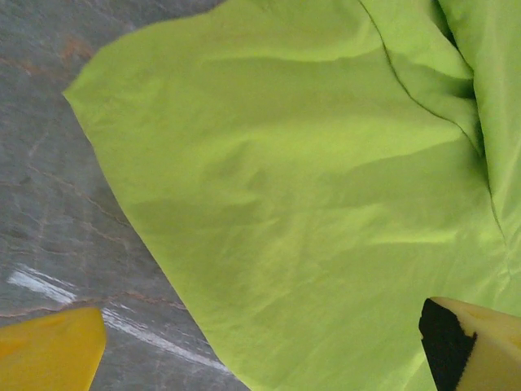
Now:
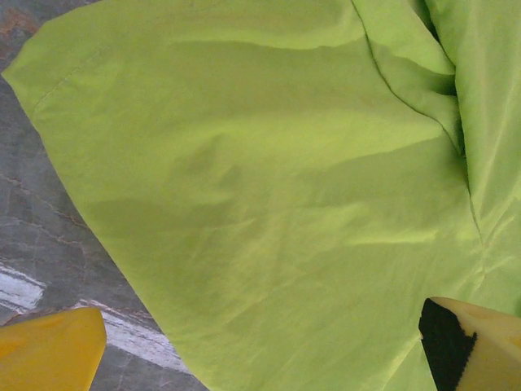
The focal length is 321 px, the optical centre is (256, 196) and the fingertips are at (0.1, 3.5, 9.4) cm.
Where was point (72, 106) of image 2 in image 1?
[119, 119]
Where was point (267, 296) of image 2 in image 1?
[291, 291]
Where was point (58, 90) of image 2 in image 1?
[108, 105]
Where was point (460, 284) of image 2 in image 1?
[483, 285]
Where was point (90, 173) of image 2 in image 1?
[134, 177]
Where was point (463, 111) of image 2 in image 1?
[482, 113]
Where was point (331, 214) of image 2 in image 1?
[352, 214]
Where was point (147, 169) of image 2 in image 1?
[182, 173]
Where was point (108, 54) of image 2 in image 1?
[150, 73]
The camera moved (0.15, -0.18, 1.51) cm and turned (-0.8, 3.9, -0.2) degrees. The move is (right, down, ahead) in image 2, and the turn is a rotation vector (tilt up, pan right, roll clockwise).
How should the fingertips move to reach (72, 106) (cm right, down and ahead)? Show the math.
In image 1: (119, 119)
Lens distortion: small
Without the rotation = (119, 119) rotated by (0.8, -3.9, 0.2) degrees = (92, 111)
Shift in x = 92 - 72 = 20 px
Pixels from centre = 92 - 256 = -164 px
Depth = (focal length * move right - pixels from centre * move ahead) / shift = (321 * 0.15 - (-164) * 1.51) / 20 = (48.15 - (-247.64)) / 20 = 295.79 / 20 = 14.8 cm
Right of the camera = (x - centre x) * depth / focal length = (72 - 256) * 14.8 / 321 = -8.5 cm
Down from the camera = (y - centre y) * depth / focal length = (106 - 196) * 14.8 / 321 = -4.1 cm
From the fingertips = (right, down, depth) - fingertips = (-8.5, -4.1, 14.8) - (0.1, 3.5, 9.4) = (-8.6, -7.6, 5.4) cm
If I closed now, would that point be between the fingertips? no
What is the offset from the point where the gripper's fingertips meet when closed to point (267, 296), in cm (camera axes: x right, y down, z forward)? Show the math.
In image 1: (291, 291)
Lens distortion: small
Without the rotation = (291, 291) rotated by (0.8, -3.9, 0.2) degrees = (269, 286)
Shift in y = 286 - 296 = -10 px
Pixels from centre = 286 - 196 = 90 px
Depth = (focal length * move down - pixels from centre * move ahead) / shift = (321 * (-0.18) - 90 * 1.51) / (-10) = (-57.78 - 135.9) / (-10) = -193.68 / (-10) = 19.4 cm
Right of the camera = (x - centre x) * depth / focal length = (267 - 256) * 19.4 / 321 = 0.7 cm
Down from the camera = (y - centre y) * depth / focal length = (296 - 196) * 19.4 / 321 = 6.0 cm
From the fingertips = (right, down, depth) - fingertips = (0.7, 6.0, 19.4) - (0.1, 3.5, 9.4) = (0.6, 2.5, 10.0) cm
If I closed now, would that point be between the fingertips? no
